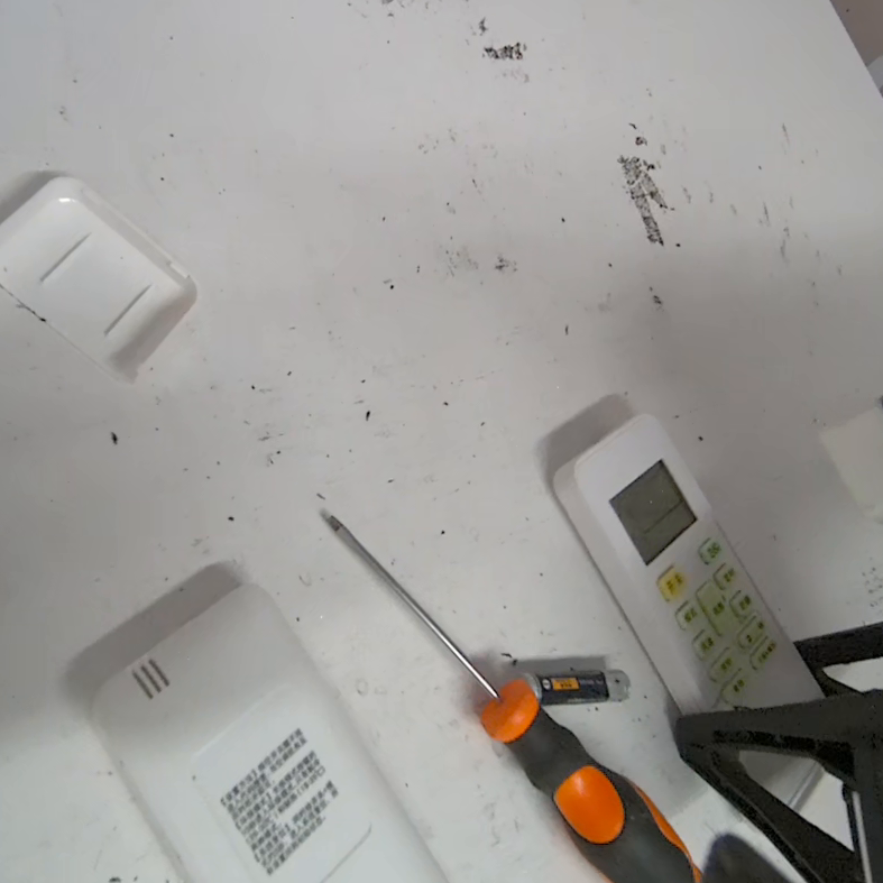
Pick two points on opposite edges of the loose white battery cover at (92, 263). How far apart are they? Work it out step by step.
True span ≈ 3.8 cm
Edges: (45, 321), (126, 223)
Apparent span = √((126 - 45)² + (321 - 223)²) = 127 px
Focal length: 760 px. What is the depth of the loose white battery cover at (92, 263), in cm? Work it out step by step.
Distance from the camera = focal length × true span / apparent span = 760 × 3.8 / 127 = 22.7 cm
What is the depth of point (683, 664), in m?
0.258
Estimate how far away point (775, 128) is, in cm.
43.8
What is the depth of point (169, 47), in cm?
27.3
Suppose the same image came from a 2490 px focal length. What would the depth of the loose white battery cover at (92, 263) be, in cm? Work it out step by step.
Distance from the camera = focal length × true span / apparent span = 2490 × 3.8 / 127 = 74.5 cm
